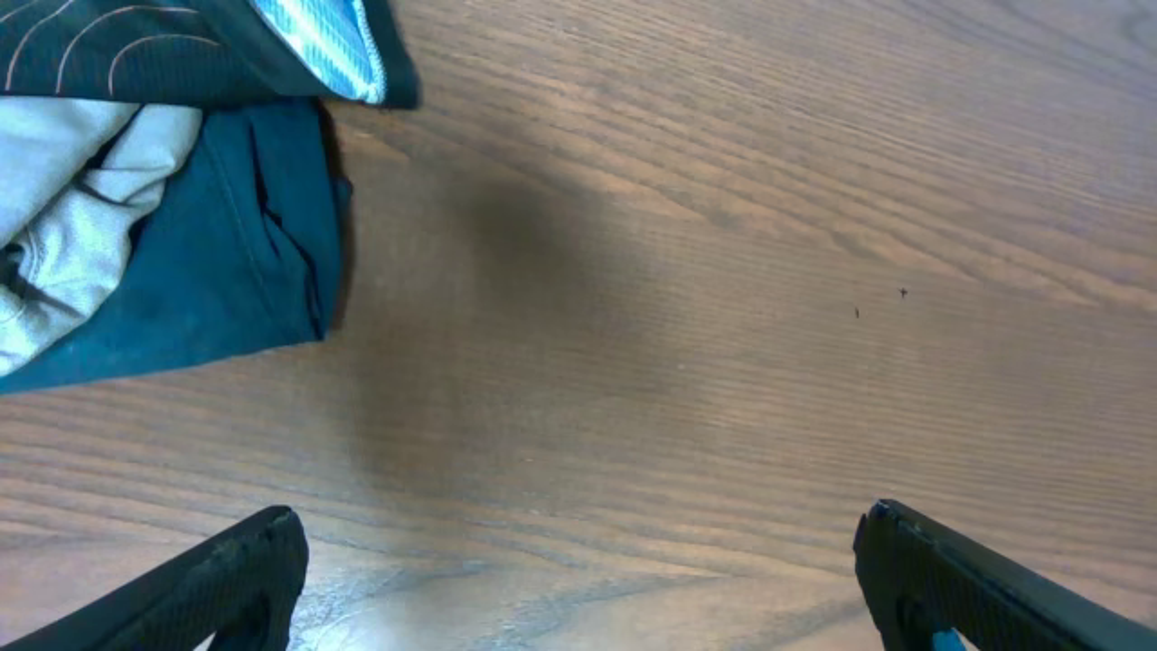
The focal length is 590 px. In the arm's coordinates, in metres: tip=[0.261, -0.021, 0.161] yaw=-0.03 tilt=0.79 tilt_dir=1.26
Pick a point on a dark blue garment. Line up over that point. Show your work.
Dark blue garment: at (226, 292)
Going straight down, the gripper lands at: (470, 514)
Error right in the image ≈ -0.099 m
Error up in the image ≈ 0.078 m
Image right, in the arm's axes = (cos(yaw), sin(yaw)) = (cos(-0.03), sin(-0.03)) = (1.000, -0.030)
Image up, in the arm's axes = (-sin(yaw), cos(yaw)) = (0.030, 1.000)
Move = error right × image right + error up × image up = -0.099 × (1.000, -0.030) + 0.078 × (0.030, 1.000) = (-0.097, 0.081) m
New position = tip + move = (0.261, -0.021) + (-0.097, 0.081) = (0.164, 0.060) m
Length of the move = √((-0.097)² + 0.081²) = 0.126 m
Lined up before the move (within 0.02 m)? 0.126 ≥ 0.02, so no
